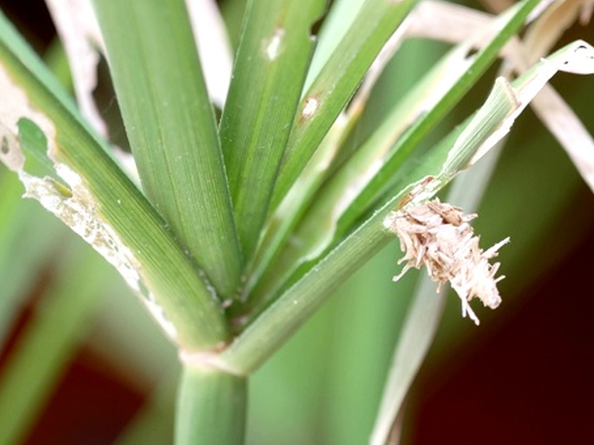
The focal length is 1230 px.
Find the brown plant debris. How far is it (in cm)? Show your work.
Location: (448, 251)
Edge pixels: (402, 208), (500, 301)
Apparent size = sqrt((500 - 402)^2 + (301 - 208)^2) = 135 px
Real size ≈ 1.5 cm
Distance = focal length * real size / apparent size = 1230 * 1.5 / 135 = 13.7 cm
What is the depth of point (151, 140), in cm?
13.5
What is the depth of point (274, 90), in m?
0.139
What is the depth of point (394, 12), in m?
0.145
